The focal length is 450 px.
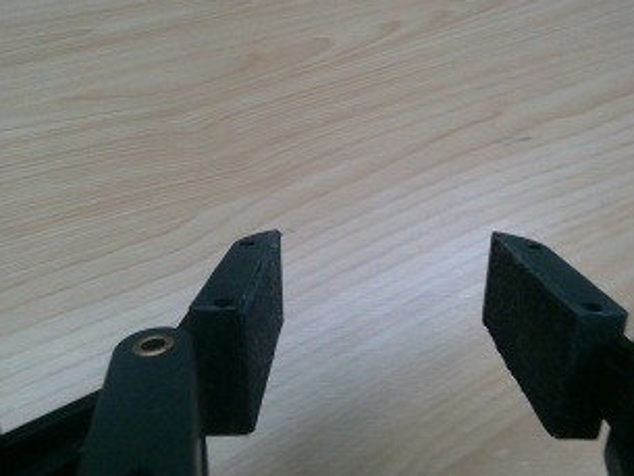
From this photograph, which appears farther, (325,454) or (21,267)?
(21,267)

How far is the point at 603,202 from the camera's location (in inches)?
7.43

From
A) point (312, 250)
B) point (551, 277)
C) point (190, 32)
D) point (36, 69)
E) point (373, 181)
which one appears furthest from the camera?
point (190, 32)

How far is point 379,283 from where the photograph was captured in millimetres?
163

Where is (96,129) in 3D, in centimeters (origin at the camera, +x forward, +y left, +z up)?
(20.9, 9.9, 4.9)

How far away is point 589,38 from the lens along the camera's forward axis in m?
0.270

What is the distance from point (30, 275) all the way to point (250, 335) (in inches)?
4.90

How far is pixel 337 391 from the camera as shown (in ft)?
0.458

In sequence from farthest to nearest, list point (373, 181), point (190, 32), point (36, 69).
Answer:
point (190, 32) → point (36, 69) → point (373, 181)

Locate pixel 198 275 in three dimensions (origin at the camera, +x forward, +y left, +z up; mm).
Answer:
(164, 42, -13)

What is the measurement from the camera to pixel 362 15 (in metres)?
0.277

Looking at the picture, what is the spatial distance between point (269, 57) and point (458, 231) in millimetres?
144

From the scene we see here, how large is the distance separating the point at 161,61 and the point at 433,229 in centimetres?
16.8

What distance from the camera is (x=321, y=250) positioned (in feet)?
0.563

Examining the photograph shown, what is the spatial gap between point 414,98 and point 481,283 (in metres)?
0.110

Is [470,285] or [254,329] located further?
[470,285]

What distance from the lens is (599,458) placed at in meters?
0.128

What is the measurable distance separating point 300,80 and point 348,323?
5.47 inches

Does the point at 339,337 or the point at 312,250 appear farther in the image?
the point at 312,250

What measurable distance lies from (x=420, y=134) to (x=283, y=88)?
7.4cm

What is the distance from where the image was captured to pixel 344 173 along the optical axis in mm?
195

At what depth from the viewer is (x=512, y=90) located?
0.236 meters

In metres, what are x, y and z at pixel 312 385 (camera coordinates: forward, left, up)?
(0.141, 0.001, -0.046)
